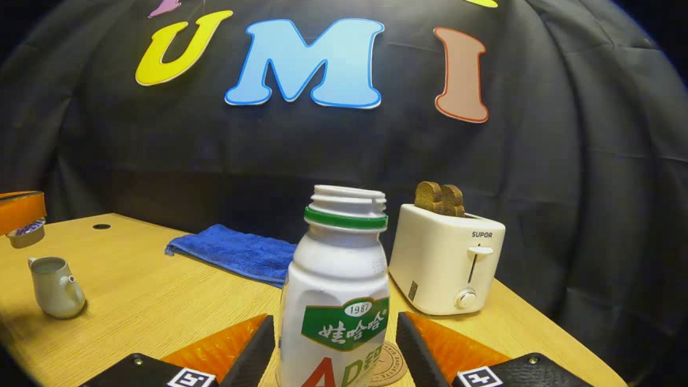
The distance separating the surface at column 511, row 118 and the surface at column 412, row 278 is roughly 49.7 centimeters.
The distance separating the surface at column 337, row 229 and the surface at column 537, row 288 is roughly 65.6 centimeters.
The distance separating the surface at column 408, row 39 and the surface at column 481, row 330 is roughly 67.2 centimeters.
From where the picture was taken, the surface at column 511, row 118 is about 50.1 centimeters away.
The distance from the camera to the surface at column 481, row 330 is 26.7 centimeters.
From the lens, the surface at column 412, row 278 is about 35.2 centimeters away.
The picture puts the surface at column 537, row 288 at a depth of 45.6 centimeters.
Looking through the camera, the surface at column 408, row 39 is about 48.8 centimeters away.
